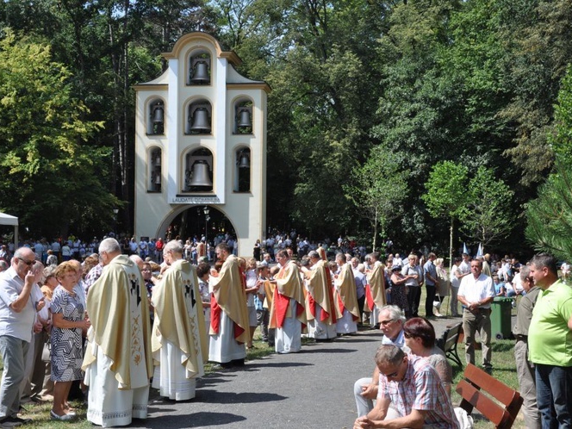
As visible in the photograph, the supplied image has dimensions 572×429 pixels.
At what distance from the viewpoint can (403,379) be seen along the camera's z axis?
16.8 ft

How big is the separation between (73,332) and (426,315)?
46.8 feet

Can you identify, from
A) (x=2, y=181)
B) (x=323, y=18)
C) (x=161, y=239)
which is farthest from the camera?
(x=323, y=18)

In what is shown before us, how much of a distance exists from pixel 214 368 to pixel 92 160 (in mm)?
26797

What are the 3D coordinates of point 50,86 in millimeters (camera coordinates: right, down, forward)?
(-11548, -6270, 36437)

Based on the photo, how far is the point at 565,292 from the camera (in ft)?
20.9

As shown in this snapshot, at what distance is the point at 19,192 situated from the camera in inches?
1397

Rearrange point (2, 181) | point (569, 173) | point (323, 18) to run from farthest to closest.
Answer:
point (323, 18), point (2, 181), point (569, 173)

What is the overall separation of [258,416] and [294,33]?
135ft

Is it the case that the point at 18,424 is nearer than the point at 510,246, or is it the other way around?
the point at 18,424

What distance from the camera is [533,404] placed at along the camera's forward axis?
7504 millimetres

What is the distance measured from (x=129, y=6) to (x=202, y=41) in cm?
634

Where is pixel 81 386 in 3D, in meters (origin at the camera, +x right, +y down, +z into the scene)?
(-2.50, 2.10, 9.08)

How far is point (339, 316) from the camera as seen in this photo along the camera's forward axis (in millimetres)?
16706

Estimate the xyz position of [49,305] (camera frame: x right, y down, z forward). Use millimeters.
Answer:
(-2588, 995, 8137)

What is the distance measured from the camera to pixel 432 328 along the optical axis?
18.3 feet

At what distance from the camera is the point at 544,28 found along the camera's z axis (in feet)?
103

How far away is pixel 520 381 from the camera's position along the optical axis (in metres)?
7.71

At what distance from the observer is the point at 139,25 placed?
144ft

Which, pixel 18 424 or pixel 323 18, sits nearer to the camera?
pixel 18 424

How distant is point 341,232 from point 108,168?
15760 millimetres

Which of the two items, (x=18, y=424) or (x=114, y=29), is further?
(x=114, y=29)

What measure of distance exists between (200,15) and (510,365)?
135 ft
